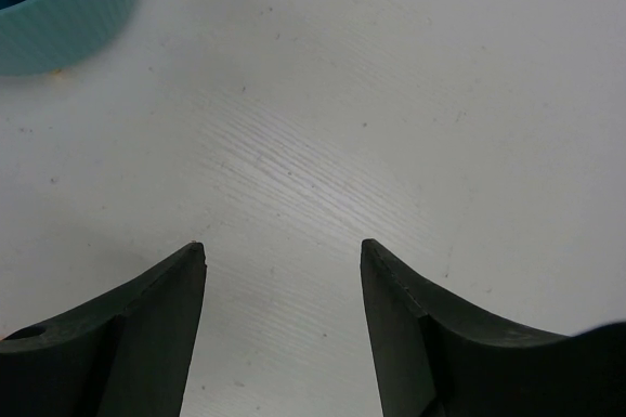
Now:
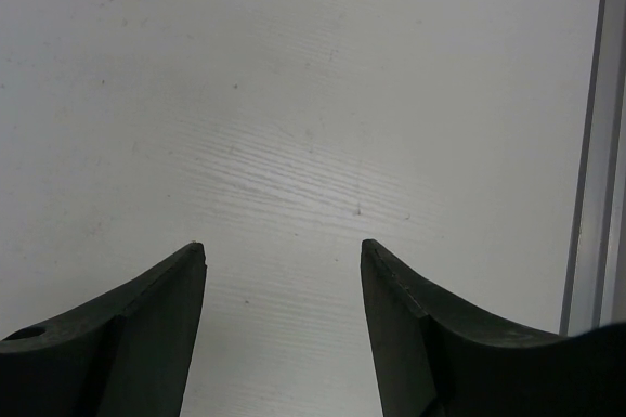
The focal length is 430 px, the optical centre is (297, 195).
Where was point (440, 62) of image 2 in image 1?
[555, 148]
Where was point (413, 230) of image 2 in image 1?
[491, 304]
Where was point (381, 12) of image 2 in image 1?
[514, 86]
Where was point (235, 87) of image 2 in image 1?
[364, 125]
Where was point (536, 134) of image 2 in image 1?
[625, 240]
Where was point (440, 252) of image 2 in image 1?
hidden
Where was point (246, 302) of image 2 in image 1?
[324, 336]
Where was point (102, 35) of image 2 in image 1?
[254, 41]
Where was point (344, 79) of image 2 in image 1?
[465, 143]
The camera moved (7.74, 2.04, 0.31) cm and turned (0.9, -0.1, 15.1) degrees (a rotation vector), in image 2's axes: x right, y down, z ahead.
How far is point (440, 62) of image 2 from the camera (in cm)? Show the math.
In image 1: (555, 148)
Lens distortion: small
Corrected for the turn = (555, 148) rotated by (-0.9, 0.1, -15.1) degrees = (535, 89)
Shift in x = 535 - 440 = 95 px
Pixels from centre = 535 - 297 = 238 px
Depth = (focal length * move right - pixels from centre * move ahead) / shift = (430 * 7.74 - 238 * 0.31) / 95 = (3328.2 - 73.78) / 95 = 3254.42 / 95 = 34.3 cm
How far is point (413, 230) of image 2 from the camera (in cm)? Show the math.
In image 1: (491, 304)
Lens distortion: small
Corrected for the turn = (491, 304) rotated by (-0.9, 0.1, -15.1) degrees = (515, 257)
Shift in x = 515 - 413 = 102 px
Pixels from centre = 515 - 297 = 218 px
Depth = (focal length * move right - pixels from centre * move ahead) / shift = (430 * 7.74 - 218 * 0.31) / 102 = (3328.2 - 67.58) / 102 = 3260.62 / 102 = 32.0 cm
